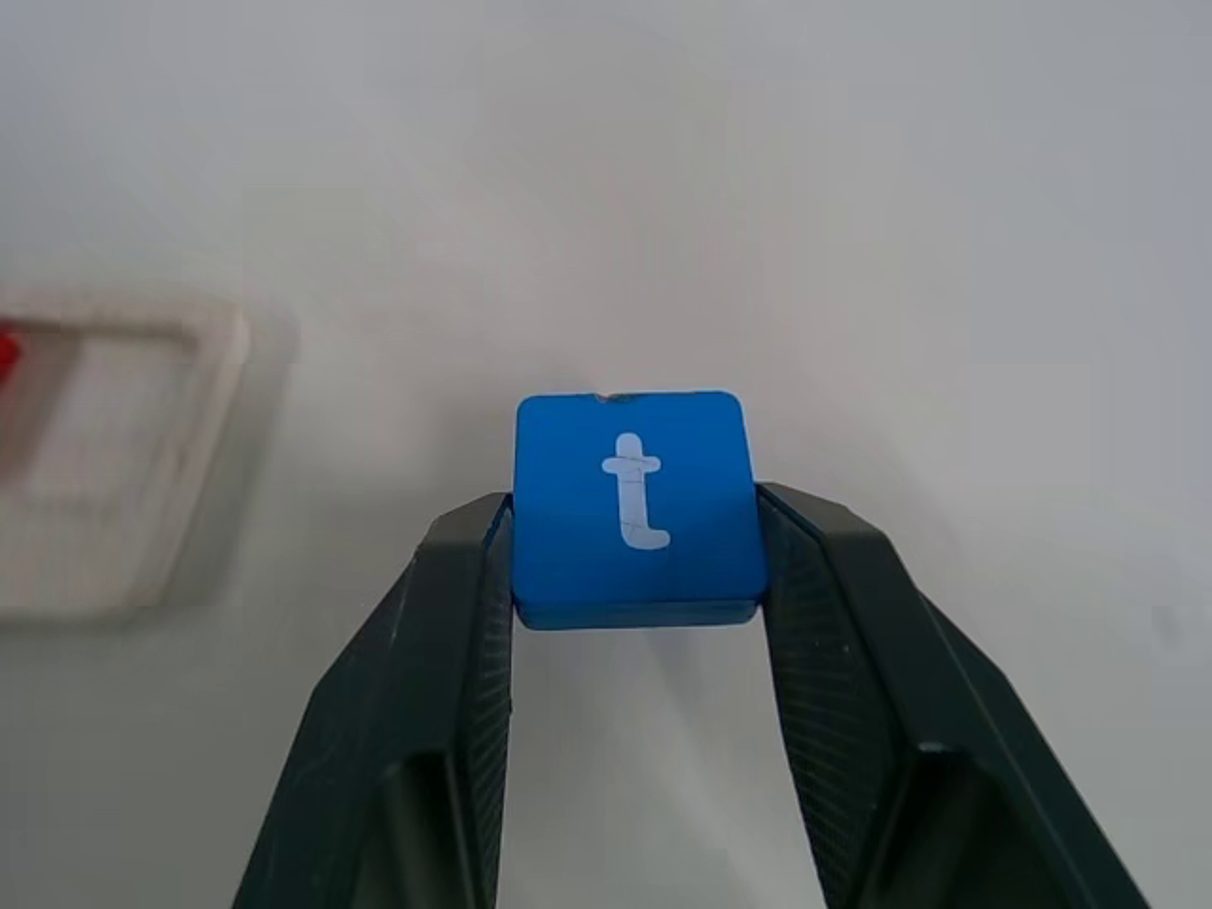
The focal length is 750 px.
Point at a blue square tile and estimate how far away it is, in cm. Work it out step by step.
Position in the image: (637, 531)
Opposite edges: (516, 511), (757, 507)
Apparent size = sqrt((757 - 516)^2 + (511 - 507)^2) = 241 px
Actual size: about 3.1 cm
Depth = focal length * actual size / apparent size = 750 * 3.1 / 241 = 9.6 cm
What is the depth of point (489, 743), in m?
0.069
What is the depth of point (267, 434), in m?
0.132
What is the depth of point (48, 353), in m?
0.136
